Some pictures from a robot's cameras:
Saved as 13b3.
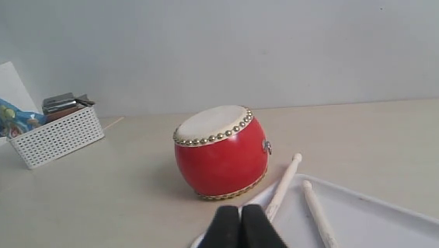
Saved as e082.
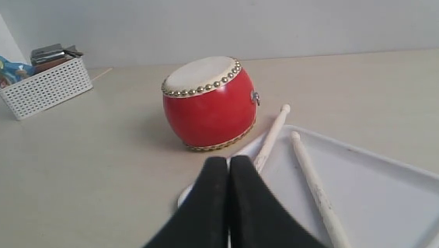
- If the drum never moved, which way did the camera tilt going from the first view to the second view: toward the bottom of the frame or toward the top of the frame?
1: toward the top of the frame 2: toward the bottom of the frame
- 2
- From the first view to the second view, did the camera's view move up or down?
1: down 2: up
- 1
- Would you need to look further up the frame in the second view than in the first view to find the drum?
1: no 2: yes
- 2
